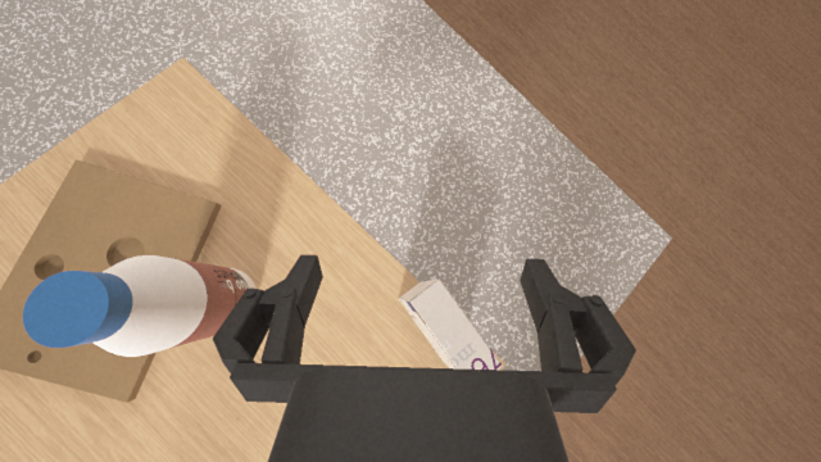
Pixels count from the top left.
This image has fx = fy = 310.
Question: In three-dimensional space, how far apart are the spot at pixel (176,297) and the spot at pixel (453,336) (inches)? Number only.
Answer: 5.9

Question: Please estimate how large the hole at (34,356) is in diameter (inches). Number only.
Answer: 0.4

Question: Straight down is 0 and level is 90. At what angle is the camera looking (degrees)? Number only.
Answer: 13

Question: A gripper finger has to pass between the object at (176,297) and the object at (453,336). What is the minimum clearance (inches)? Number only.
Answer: 4.6

